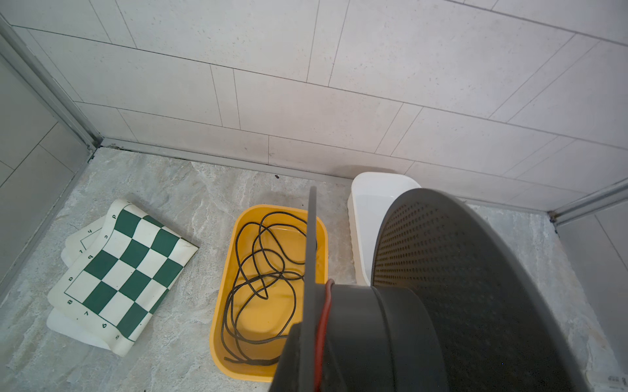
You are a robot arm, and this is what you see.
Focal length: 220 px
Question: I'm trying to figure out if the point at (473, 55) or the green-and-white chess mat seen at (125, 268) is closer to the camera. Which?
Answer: The point at (473, 55)

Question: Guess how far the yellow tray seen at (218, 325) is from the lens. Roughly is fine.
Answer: 12 inches

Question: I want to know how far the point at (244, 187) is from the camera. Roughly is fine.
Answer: 19 inches

